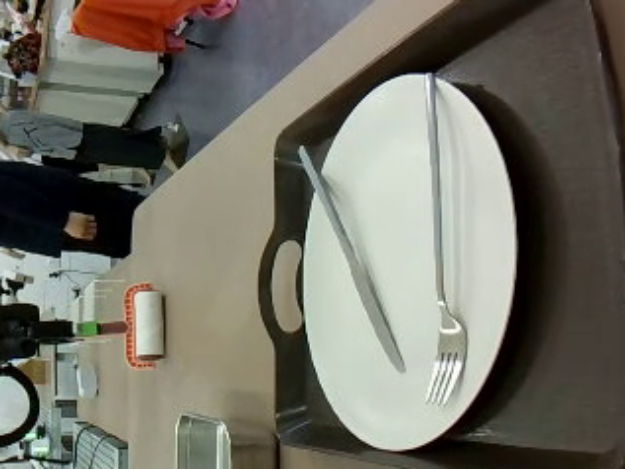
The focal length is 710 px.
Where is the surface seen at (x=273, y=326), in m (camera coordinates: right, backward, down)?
(-0.038, -0.693, 0.089)

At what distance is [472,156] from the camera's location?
17.10 inches

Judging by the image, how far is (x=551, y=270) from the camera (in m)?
0.395

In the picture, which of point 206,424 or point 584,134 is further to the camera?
point 206,424

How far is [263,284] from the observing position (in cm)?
72.0

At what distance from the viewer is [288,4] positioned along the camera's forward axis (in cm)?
284.2

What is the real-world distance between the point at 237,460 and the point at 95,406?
2.060 m

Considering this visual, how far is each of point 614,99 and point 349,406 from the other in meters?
0.308

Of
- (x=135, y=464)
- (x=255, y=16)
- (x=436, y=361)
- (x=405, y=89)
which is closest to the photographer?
(x=436, y=361)

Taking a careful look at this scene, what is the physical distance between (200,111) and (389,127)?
11.013ft

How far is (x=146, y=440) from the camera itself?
1139mm

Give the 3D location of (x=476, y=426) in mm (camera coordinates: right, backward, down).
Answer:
(106, -435, 118)

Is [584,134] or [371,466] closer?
[584,134]

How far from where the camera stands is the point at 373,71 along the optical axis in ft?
1.734

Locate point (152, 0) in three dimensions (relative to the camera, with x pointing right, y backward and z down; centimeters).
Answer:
(-70.5, -314.4, -109.5)

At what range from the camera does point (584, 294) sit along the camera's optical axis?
1.211 feet

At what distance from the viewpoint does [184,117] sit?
4.063 metres

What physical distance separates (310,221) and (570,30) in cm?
29.5

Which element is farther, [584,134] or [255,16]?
[255,16]

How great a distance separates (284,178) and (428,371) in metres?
0.266

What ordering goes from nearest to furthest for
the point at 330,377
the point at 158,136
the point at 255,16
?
the point at 330,377
the point at 255,16
the point at 158,136

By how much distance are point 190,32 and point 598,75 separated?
3.855 m

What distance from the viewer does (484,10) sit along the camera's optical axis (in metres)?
0.426
